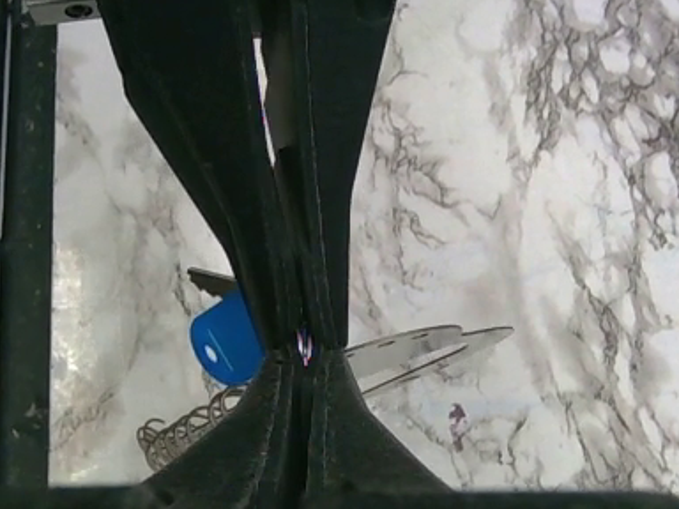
From where this photo was taken, how far away is point (310, 53), in inches? Answer: Point (310, 53) sits about 4.5 in away.
How far into the scene is point (25, 391), counting from the camera, in inches? Answer: It's 13.7 in away.
Checking: how far is point (75, 350) from my camera right now, in inches? Answer: 14.0 in or so.
From point (172, 304), how far is point (230, 212), in inches? Answer: Around 10.0 in, point to point.
Any idea how far point (25, 391) is from point (359, 117), in inches? Answer: Looks like 11.5 in.
Estimate the real-world distance between point (75, 350) and point (310, 53). (Unit: inches) Answer: Just about 11.3 in.
